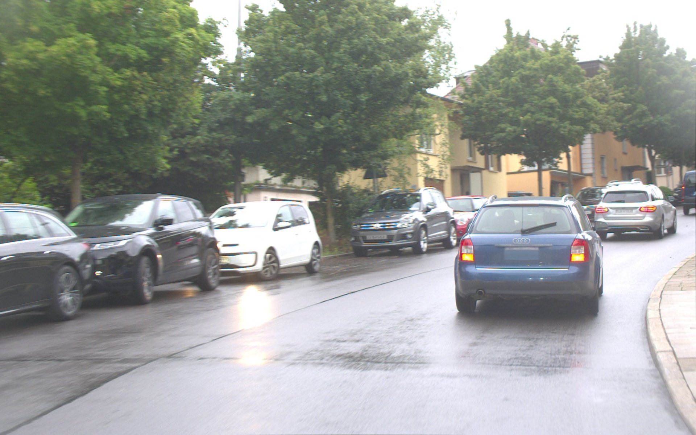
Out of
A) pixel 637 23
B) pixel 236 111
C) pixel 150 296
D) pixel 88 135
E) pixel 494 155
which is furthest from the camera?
pixel 637 23

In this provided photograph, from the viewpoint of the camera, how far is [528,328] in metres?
13.9

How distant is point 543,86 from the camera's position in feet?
173

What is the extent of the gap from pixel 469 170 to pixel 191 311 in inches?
1618

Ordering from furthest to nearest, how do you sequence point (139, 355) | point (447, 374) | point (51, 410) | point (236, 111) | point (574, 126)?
point (574, 126)
point (236, 111)
point (139, 355)
point (447, 374)
point (51, 410)

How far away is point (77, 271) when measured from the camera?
1552 cm

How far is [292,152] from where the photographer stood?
35093 millimetres

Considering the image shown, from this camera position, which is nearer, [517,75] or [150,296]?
[150,296]

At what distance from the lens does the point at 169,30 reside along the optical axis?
21884 mm

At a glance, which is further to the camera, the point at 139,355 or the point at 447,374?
the point at 139,355

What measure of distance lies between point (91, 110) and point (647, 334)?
10994 mm

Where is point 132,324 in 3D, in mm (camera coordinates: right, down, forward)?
(-2564, 1334, 14907)

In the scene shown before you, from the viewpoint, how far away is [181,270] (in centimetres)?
1860

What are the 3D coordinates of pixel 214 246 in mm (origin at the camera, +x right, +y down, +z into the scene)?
(-2104, 535, 19979)

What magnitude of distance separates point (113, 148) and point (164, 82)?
5.55 ft

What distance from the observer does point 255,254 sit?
22224 millimetres

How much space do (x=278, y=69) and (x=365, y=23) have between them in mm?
2476

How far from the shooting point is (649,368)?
10.9 m

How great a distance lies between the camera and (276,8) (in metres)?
34.7

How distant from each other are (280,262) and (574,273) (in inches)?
371

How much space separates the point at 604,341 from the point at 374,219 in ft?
59.9

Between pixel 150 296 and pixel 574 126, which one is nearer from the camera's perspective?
pixel 150 296

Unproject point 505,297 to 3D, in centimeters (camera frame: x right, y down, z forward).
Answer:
(181, 95, 1401)
